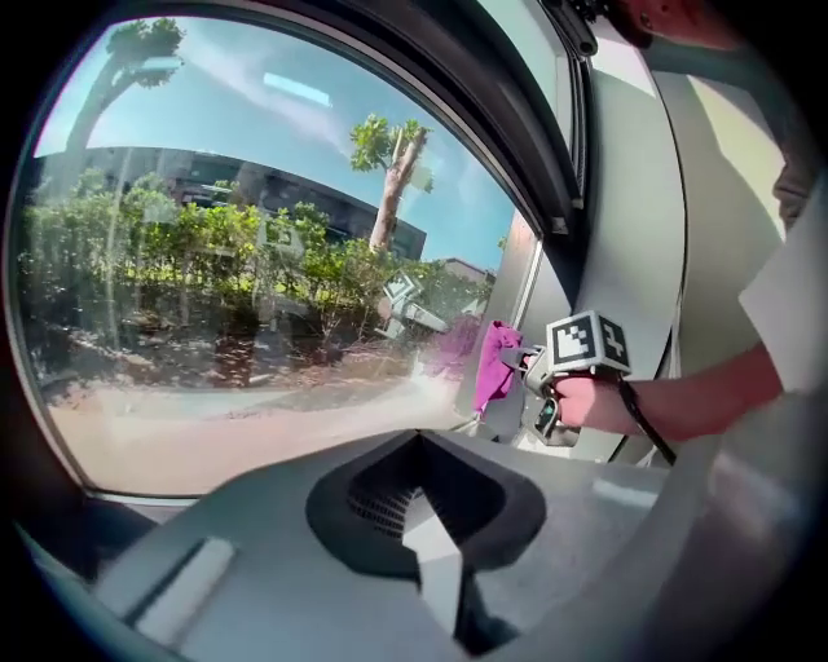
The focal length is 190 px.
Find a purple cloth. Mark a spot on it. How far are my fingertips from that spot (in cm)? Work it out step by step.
Where the fingertips would meet: pixel (430, 422), depth ≈ 11.0 cm
Purple cloth: pixel (493, 384), depth ≈ 33.2 cm
Forward = object depth − fingertip depth = 33.2 − 11.0 = 22.2 cm
Right of the fingertips ≈ 12.9 cm
Down from the fingertips ≈ 3.9 cm
Straight-line distance = √(forward² + right² + down²) = √(22.2² + 12.9² + 3.9²) = 26.0 cm
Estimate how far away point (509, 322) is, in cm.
50.8
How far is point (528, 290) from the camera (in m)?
0.472
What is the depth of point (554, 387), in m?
0.201
